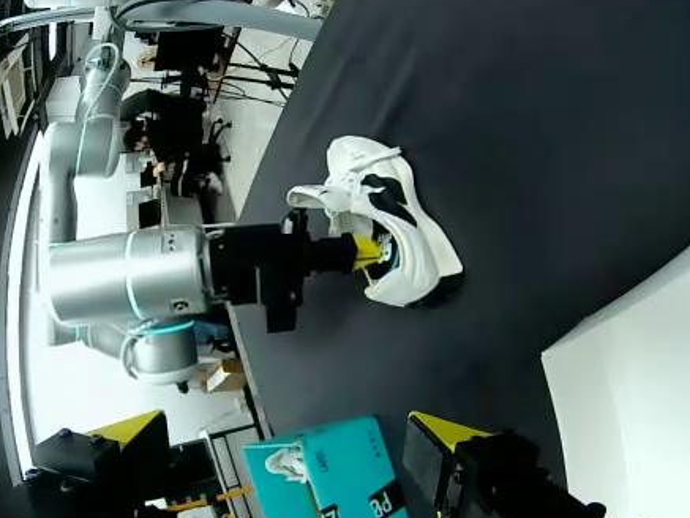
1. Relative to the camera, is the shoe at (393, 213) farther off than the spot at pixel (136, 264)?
yes
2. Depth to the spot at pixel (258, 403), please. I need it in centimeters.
105.2 cm
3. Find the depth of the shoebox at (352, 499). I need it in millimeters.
438 mm
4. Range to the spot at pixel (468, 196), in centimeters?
38.7 cm
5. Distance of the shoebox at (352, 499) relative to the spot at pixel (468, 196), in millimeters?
481 mm
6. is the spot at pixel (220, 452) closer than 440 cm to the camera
yes
